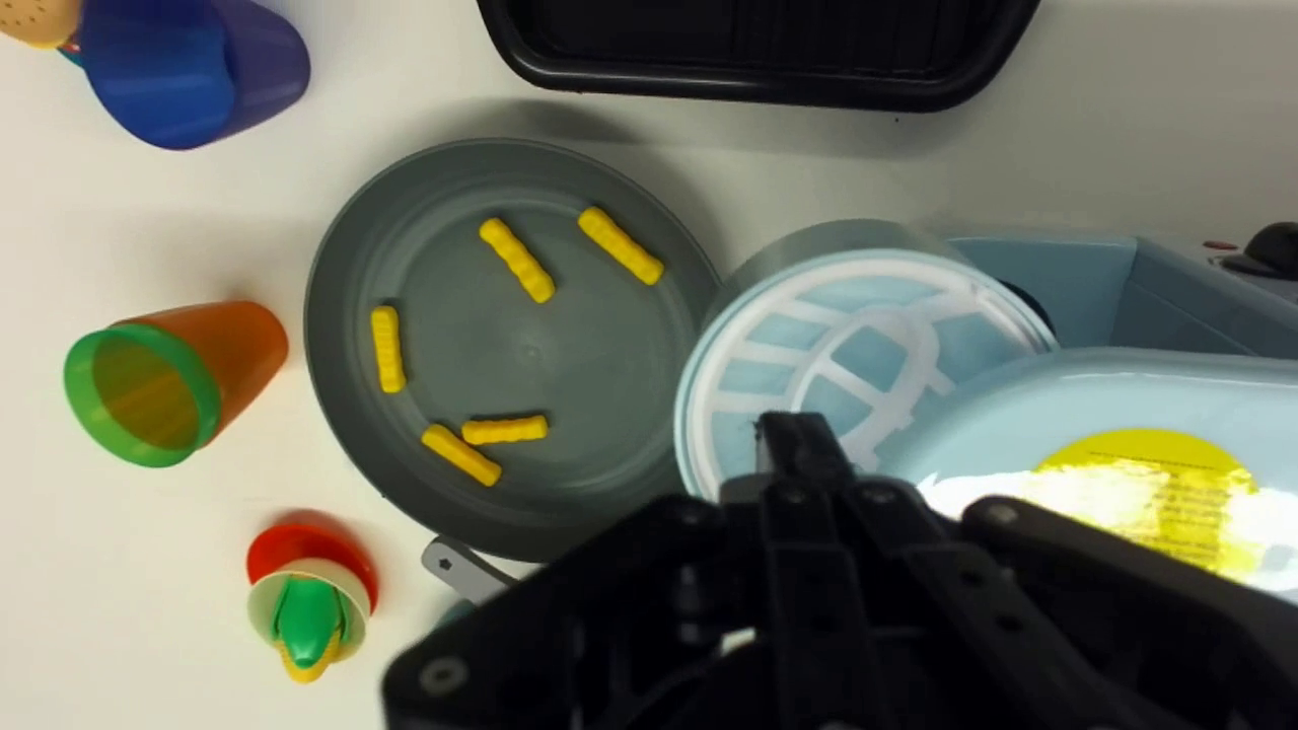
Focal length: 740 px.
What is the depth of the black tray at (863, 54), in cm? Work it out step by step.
Actual size: about 23.2 cm
Edge pixels: (503, 56), (1008, 56)
Size in pixels = 1008 - 503 = 505 px
Distance from the camera = focal length * actual size / size in pixels = 740 * 23.2 / 505 = 34.0 cm
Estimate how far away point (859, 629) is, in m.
0.088
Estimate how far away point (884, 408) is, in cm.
22.9
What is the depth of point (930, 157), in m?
0.370
